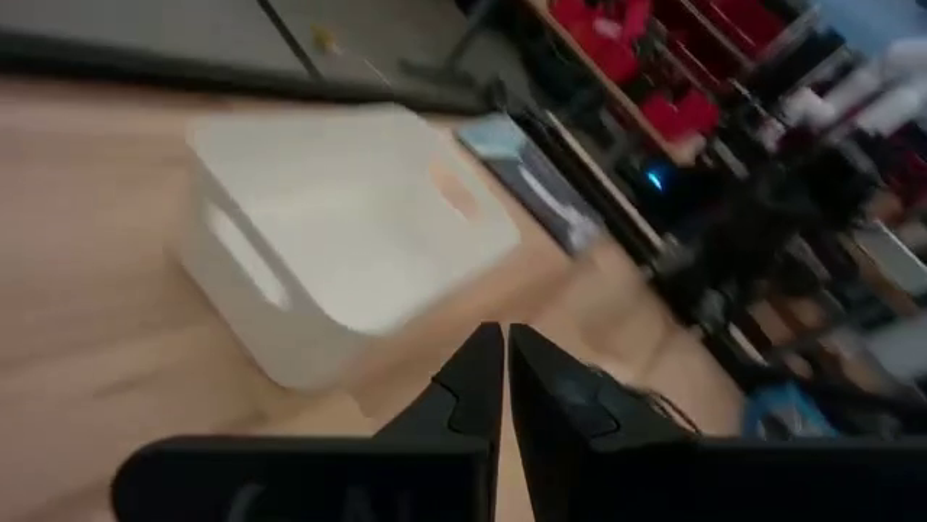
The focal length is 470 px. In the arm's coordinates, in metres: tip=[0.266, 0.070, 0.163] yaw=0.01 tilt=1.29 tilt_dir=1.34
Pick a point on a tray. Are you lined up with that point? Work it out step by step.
Tray: at (348, 231)
Where the gripper would land if lowered straight down: below the image
Offset right in the image ≈ 0.000 m
Offset up in the image ≈ 0.218 m
Image right, in the arm's axes = (cos(yaw), sin(yaw)) = (cos(0.01), sin(0.01)) = (1.000, 0.010)
Image up, in the arm's axes = (-sin(yaw), cos(yaw)) = (-0.010, 1.000)
Move = offset right · image right + offset up · image up = 0.000 · (1.000, 0.010) + 0.218 · (-0.010, 1.000) = (-0.002, 0.218) m
New position = tip + move = (0.266, 0.070) + (-0.002, 0.218) = (0.264, 0.288) m
Distance to move = √((-0.002)² + 0.218²) = 0.218 m
Lined up (within 0.02 m)? 0.218 ≥ 0.02, so no
